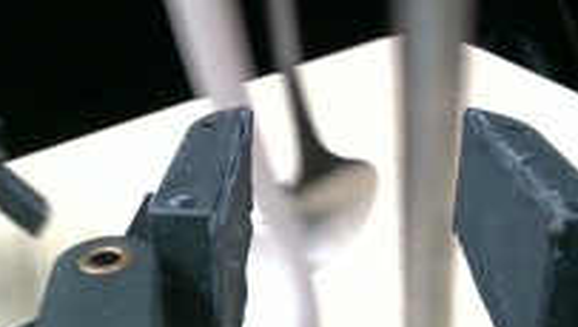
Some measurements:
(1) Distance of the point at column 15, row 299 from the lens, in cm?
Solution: Looks like 39.2 centimeters.
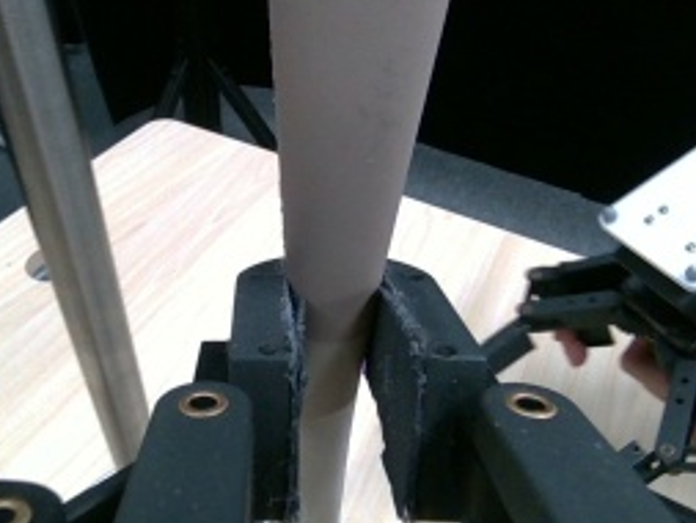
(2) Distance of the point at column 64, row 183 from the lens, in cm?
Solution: Looks like 13.9 centimeters.
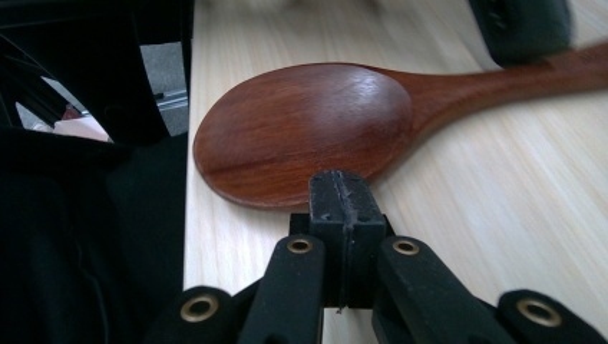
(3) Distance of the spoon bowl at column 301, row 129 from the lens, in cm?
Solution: Looks like 11.7 centimeters.
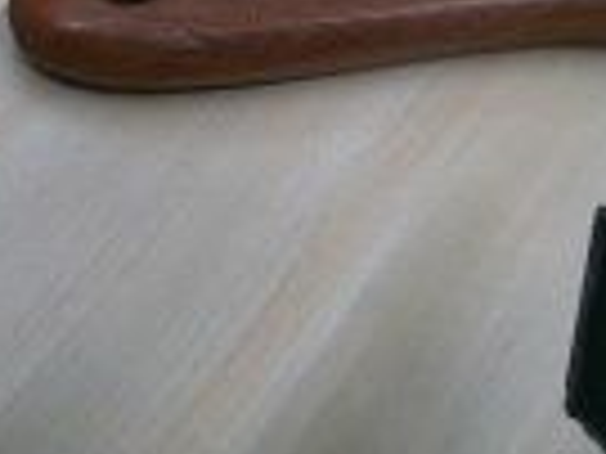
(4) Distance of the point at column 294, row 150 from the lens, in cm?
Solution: Looks like 14.9 centimeters.
